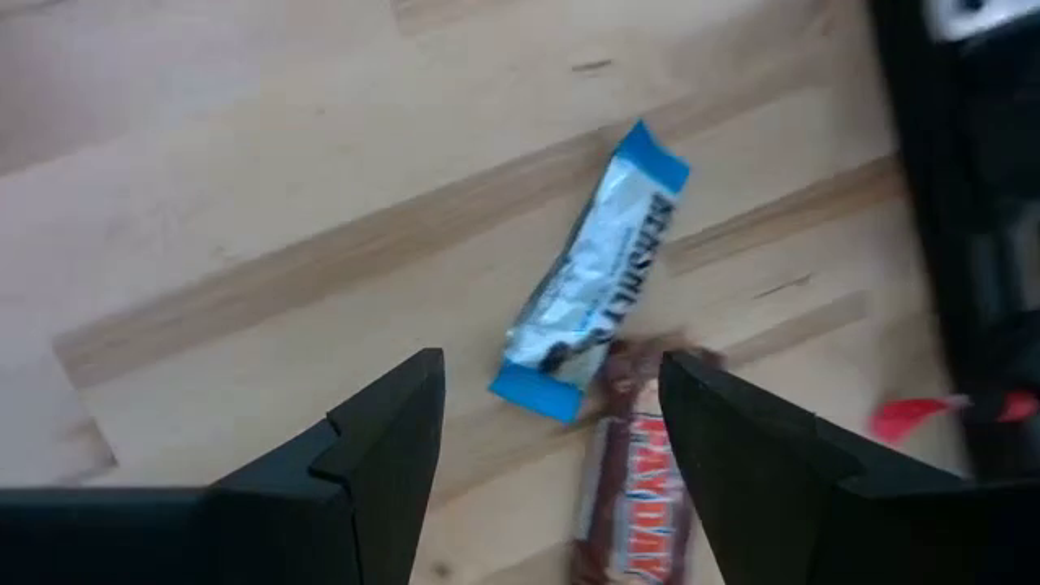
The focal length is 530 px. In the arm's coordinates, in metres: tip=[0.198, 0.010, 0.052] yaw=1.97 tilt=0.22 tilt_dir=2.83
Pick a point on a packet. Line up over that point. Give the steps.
Packet: pixel (582, 299)
Where the gripper would land: (525, 314)
Offset right in the picture: about 0.016 m
Offset up in the picture: about 0.005 m
Picture right, in the arm's axes = (cos(yaw), sin(yaw)) = (cos(1.97), sin(1.97)) = (-0.389, 0.921)
Picture up, in the arm's axes = (-sin(yaw), cos(yaw)) = (-0.921, -0.389)
Move = offset right * picture right + offset up * picture up = 0.016 * (-0.389, 0.921) + 0.005 * (-0.921, -0.389) = (-0.011, 0.013) m
Target = tip + move = (0.198, 0.010) + (-0.011, 0.013) = (0.187, 0.023) m
Length of the move = sqrt((-0.011)^2 + 0.013^2) = 0.017 m
Lined up before the move (within 0.02 m)? 0.017 < 0.02, so yes
